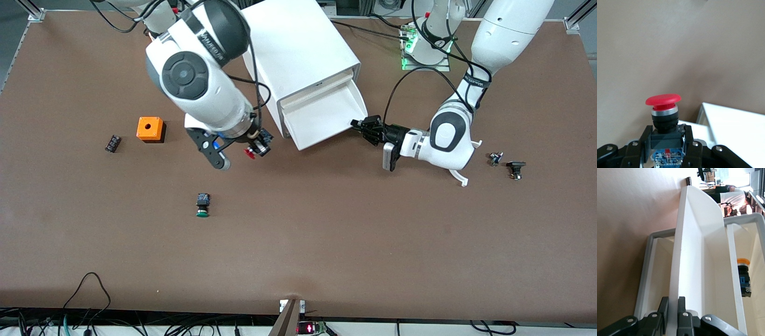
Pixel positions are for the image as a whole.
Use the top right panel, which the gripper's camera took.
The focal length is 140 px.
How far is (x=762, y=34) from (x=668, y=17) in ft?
0.988

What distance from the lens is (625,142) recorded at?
0.560 metres

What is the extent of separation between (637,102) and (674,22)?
30.8 cm

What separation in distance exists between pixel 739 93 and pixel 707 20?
11.07 inches

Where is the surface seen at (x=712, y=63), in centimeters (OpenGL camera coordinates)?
(10.6, 7.1, -46.2)

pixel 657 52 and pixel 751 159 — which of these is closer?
pixel 751 159

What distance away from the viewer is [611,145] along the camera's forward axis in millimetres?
114

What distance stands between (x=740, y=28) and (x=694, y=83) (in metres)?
0.232

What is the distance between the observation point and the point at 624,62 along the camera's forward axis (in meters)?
0.453

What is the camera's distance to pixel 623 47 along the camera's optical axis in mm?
438

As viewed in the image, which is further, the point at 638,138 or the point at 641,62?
the point at 638,138

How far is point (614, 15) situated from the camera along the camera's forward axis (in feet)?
1.337

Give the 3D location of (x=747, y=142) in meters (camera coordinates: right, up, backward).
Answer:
(0.178, -0.159, -0.364)

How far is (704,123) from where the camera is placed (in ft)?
1.419

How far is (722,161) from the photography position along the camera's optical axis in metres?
0.097

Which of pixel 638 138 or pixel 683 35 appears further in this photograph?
pixel 638 138

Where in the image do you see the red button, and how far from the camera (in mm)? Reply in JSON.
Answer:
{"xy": [664, 105], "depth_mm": 144}

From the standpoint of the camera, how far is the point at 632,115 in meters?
0.519
